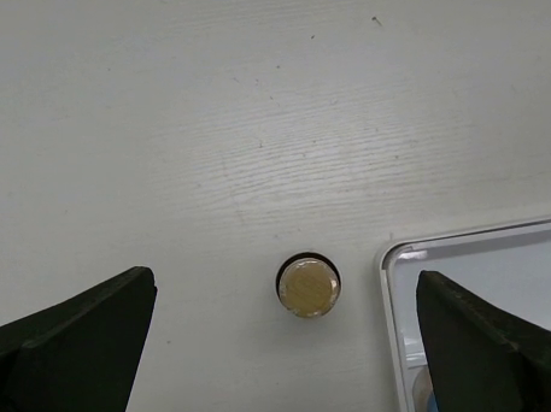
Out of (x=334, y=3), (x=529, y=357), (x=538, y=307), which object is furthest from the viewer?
(x=334, y=3)

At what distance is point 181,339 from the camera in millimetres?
368

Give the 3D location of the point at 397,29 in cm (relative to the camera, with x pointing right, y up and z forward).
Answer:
(10.0, 14.5, 38.9)

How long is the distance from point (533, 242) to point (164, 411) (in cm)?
31.4

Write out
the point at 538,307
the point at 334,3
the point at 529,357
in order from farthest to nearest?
1. the point at 334,3
2. the point at 538,307
3. the point at 529,357

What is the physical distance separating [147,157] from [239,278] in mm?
123

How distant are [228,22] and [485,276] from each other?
0.290 metres

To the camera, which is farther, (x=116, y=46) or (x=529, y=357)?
(x=116, y=46)

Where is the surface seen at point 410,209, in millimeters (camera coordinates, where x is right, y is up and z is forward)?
(107, -2, 370)

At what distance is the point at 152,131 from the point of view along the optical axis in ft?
1.281

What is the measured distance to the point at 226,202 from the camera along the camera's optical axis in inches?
14.94

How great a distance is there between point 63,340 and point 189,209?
286 millimetres

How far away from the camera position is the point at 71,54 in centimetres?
40.3

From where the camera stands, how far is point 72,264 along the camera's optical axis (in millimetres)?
381

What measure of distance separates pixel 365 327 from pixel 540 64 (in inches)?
10.08

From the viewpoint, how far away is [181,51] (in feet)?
1.304

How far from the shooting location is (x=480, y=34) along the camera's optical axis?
384 millimetres

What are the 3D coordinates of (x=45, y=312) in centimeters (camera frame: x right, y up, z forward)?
(-5.1, -2.4, 10.7)

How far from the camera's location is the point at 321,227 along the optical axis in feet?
1.222

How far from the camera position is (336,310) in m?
0.364

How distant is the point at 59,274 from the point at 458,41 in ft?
1.222

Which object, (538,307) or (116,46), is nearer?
(538,307)

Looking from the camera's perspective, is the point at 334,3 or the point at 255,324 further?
the point at 334,3
